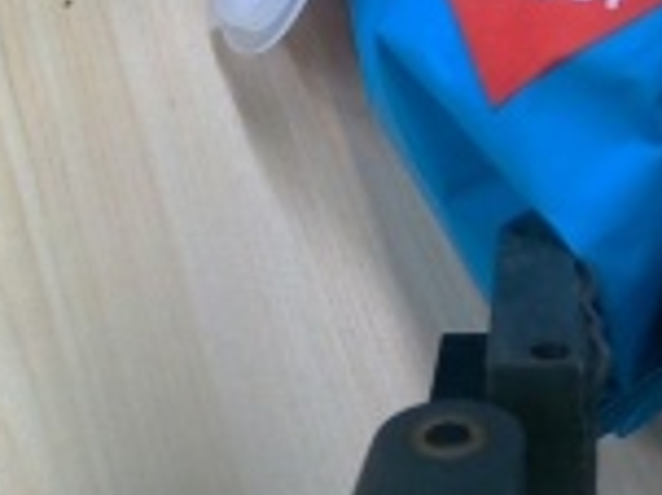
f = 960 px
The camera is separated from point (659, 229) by 89 millimetres.
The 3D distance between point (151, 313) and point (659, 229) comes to 92 millimetres.
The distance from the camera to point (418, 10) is 110 millimetres.
